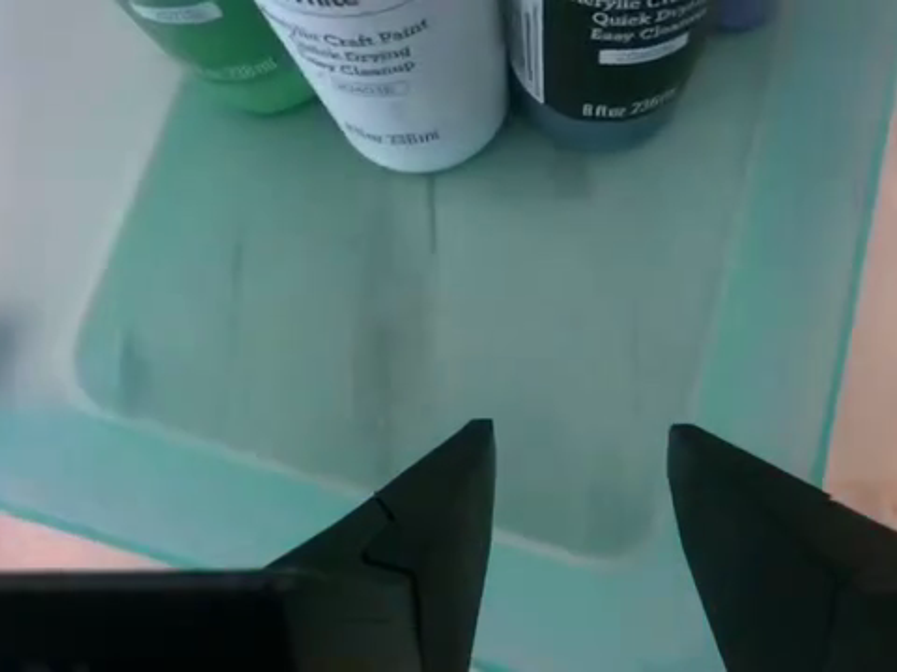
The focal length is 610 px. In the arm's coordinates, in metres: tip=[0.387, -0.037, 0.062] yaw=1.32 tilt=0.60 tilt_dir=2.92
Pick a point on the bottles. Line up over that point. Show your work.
Bottles: at (384, 75)
Where the gripper would land: (571, 462)
Error right in the picture: about -0.041 m
Error up in the picture: about 0.078 m
Picture right, in the arm's axes = (cos(yaw), sin(yaw)) = (cos(1.32), sin(1.32)) = (0.248, 0.969)
Picture up, in the arm's axes = (-sin(yaw), cos(yaw)) = (-0.969, 0.248)
Move = error right * picture right + error up * picture up = -0.041 * (0.248, 0.969) + 0.078 * (-0.969, 0.248) = (-0.086, -0.020) m
Target = tip + move = (0.387, -0.037) + (-0.086, -0.020) = (0.301, -0.057) m
Distance to move = sqrt((-0.086)^2 + (-0.020)^2) = 0.088 m
Lined up to begin with (within 0.02 m)? 0.088 >= 0.02, so no
